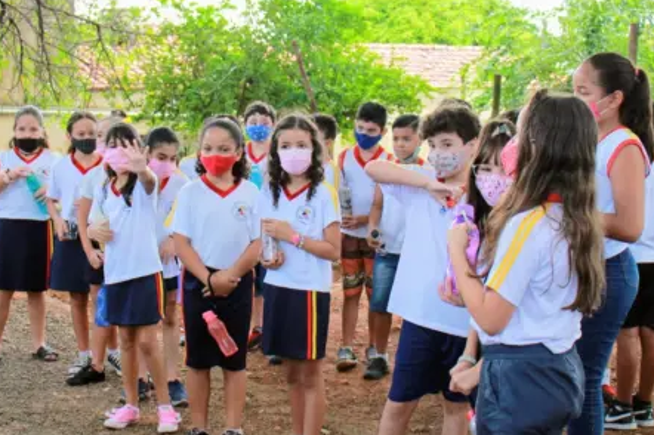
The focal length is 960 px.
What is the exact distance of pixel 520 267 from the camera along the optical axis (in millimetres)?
3025

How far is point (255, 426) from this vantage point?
19.0ft

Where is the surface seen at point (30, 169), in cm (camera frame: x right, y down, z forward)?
(-221, -36, 696)

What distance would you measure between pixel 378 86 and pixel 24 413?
378 inches

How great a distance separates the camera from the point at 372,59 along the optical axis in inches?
579

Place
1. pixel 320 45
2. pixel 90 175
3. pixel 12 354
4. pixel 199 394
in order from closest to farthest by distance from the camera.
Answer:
pixel 199 394
pixel 90 175
pixel 12 354
pixel 320 45

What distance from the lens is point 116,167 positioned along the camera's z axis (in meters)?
5.46

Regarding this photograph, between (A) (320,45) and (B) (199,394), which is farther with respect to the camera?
(A) (320,45)

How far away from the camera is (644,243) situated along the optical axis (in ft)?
18.7

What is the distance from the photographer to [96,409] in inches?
234

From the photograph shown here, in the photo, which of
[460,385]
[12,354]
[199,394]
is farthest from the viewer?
[12,354]

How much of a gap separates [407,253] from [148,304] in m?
1.73

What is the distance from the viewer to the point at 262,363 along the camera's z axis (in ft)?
24.6

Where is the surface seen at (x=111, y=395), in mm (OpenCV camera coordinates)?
(-1429, 1184, 6240)

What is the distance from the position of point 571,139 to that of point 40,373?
15.8 ft

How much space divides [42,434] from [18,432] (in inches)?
5.5

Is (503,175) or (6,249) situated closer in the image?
(503,175)

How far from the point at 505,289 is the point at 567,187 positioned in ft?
1.26

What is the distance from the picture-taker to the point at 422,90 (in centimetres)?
1538

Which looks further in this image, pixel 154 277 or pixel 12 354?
pixel 12 354

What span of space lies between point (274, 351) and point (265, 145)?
2.50 m

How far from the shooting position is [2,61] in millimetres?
15052

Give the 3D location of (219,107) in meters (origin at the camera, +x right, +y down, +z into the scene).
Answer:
(-1.58, -1.62, 13.94)
